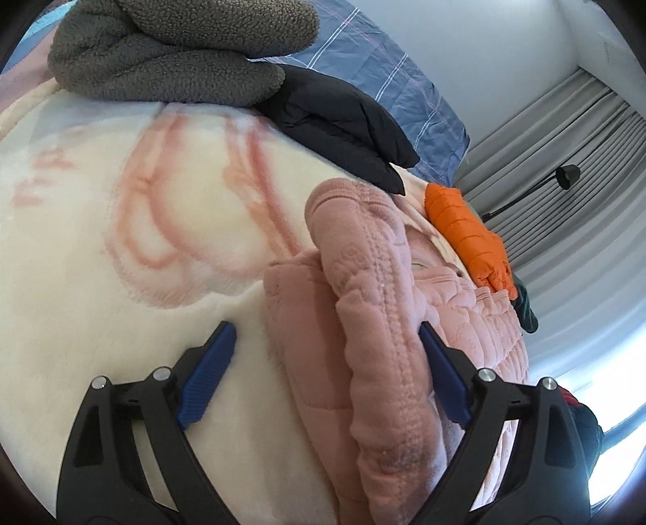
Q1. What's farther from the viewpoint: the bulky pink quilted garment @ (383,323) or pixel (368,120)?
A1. pixel (368,120)

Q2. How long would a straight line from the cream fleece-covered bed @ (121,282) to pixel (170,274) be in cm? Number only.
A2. 2.6

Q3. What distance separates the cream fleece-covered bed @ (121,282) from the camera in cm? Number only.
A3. 8.5

